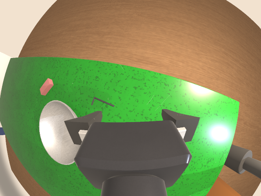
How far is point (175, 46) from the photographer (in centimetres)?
114.4

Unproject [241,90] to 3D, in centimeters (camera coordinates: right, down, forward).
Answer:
(172.7, -11.1, 91.4)

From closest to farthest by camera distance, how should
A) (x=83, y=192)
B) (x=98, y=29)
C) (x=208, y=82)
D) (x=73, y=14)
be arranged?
(x=83, y=192) < (x=208, y=82) < (x=98, y=29) < (x=73, y=14)

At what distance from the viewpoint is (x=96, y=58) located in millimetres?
1265

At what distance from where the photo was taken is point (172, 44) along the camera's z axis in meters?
1.153

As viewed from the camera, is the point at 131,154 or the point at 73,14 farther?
the point at 73,14

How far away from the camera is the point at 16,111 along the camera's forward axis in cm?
30.3

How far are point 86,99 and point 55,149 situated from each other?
178mm

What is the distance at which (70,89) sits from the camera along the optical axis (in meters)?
0.255

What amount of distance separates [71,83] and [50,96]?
10.2cm

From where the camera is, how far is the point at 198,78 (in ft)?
3.447

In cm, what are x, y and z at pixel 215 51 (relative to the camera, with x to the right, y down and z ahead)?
(128.3, -69.2, 105.5)

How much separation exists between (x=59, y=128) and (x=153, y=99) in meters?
0.271

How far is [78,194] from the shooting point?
0.207 m

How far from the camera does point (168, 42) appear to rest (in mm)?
1165

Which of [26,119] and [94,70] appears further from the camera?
[26,119]

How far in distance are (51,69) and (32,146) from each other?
1.087 feet
